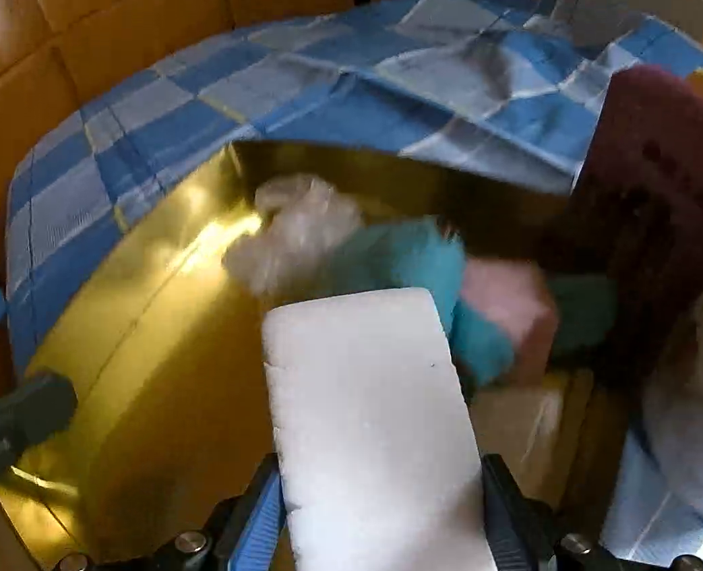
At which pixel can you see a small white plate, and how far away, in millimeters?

not in the image

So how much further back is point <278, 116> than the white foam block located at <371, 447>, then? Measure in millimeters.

around 291 millimeters

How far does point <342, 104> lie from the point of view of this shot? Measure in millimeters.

around 392 millimeters

